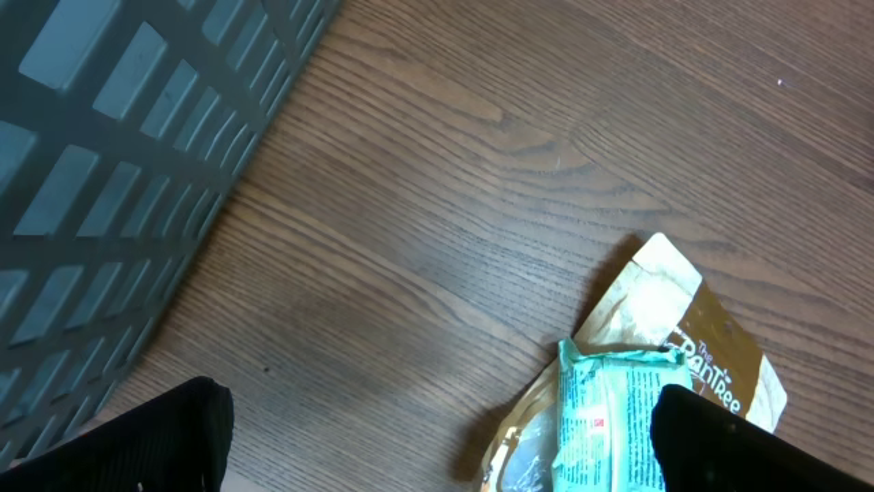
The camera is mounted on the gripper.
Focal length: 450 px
Measure the gap from the fingertips to the teal packet.
A: 7 inches
B: 15 inches
A: 7 inches
